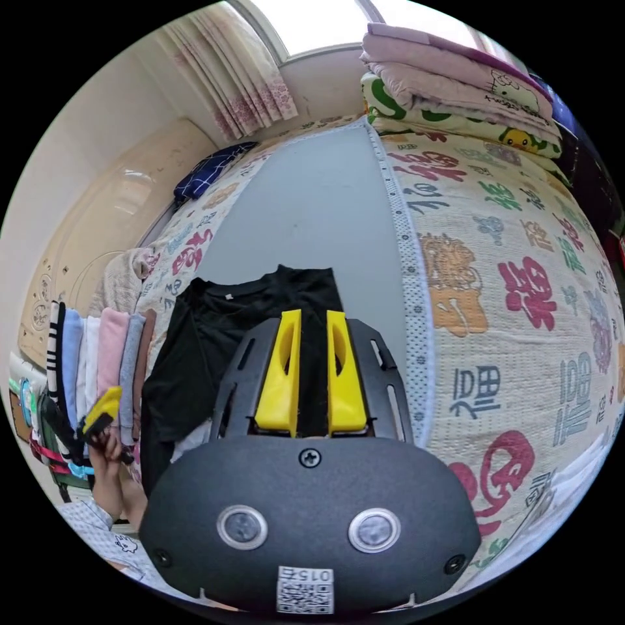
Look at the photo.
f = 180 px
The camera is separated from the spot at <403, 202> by 40.6 centimetres.
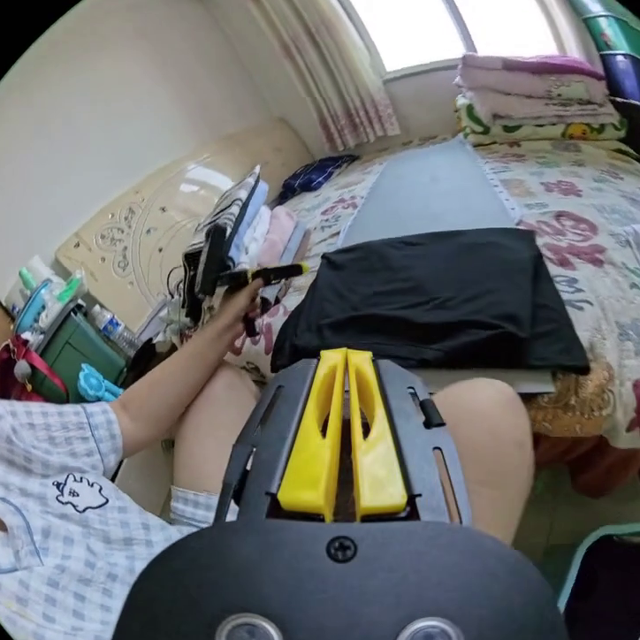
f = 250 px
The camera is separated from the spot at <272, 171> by 240.6 centimetres.
